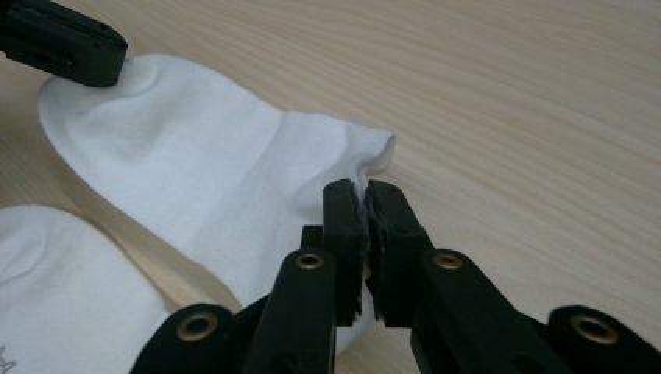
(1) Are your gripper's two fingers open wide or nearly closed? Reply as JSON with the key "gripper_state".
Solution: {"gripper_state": "nearly closed"}
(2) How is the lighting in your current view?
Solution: Somewhat dim and soft
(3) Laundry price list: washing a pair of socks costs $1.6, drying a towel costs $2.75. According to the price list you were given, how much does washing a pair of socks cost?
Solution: $1.6
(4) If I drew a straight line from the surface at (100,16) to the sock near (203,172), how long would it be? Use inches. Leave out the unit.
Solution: 8.4
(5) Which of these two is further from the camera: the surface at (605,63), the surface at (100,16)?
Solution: surface at (100,16)
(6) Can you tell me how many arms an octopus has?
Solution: Eight arms
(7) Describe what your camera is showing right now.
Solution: Black gripper fingers are pinching the edge of a white sock-like fabric item on a light wood-grain surface, with another white fabric item at the lower left and another black gripper part at the upper left.
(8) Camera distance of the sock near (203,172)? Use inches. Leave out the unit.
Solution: 5.9
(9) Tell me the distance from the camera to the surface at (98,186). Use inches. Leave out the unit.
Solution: 5.9
